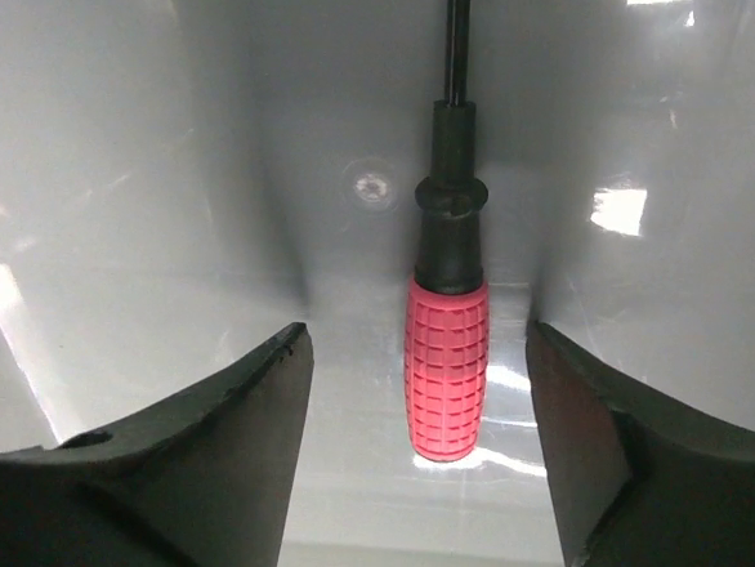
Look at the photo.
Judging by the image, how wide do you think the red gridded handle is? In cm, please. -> Probably around 2.1 cm.
